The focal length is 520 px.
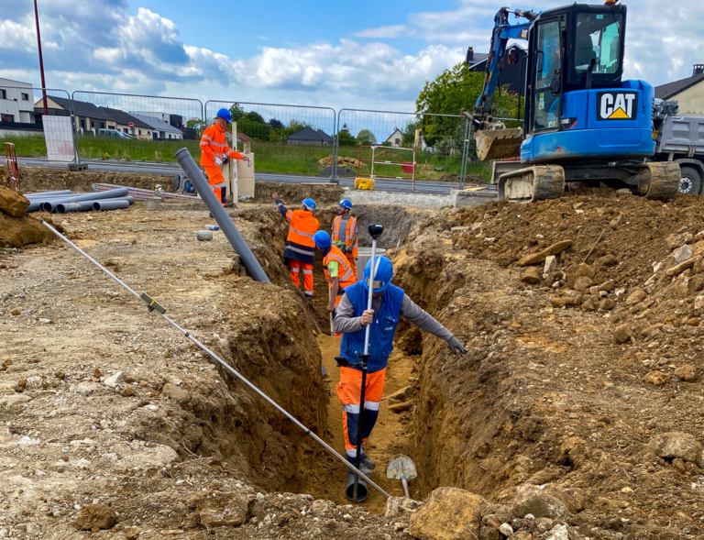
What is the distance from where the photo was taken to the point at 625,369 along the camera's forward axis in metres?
4.48

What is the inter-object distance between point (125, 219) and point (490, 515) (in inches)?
431

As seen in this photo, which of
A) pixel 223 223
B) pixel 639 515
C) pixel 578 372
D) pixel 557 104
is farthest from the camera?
pixel 557 104

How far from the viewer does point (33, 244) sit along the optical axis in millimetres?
8195

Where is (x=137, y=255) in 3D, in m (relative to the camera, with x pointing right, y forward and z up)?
(-3.29, 7.95, 0.22)

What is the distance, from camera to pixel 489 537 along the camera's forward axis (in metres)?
2.43

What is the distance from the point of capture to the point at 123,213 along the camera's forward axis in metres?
12.5

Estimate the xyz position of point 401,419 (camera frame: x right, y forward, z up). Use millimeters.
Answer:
(648, 6855, -1973)

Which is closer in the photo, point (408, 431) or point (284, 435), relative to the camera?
point (284, 435)

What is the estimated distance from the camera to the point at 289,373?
228 inches

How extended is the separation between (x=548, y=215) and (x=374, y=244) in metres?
4.92

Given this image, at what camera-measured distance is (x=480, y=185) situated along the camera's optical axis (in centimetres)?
1856

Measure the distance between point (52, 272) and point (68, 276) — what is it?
0.32m

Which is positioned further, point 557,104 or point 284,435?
point 557,104

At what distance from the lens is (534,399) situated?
4.07 meters

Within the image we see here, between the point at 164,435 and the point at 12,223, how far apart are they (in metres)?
6.31

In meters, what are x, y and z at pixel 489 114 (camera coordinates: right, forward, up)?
(3.17, 12.02, 3.61)

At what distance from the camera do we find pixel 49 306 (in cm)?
543

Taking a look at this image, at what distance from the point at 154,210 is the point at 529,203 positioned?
9.04 meters

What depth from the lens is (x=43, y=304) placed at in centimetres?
547

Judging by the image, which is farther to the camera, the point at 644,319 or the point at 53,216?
the point at 53,216

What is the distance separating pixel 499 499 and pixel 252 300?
3.93 meters

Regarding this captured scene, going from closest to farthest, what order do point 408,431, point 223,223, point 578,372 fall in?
point 578,372 < point 408,431 < point 223,223
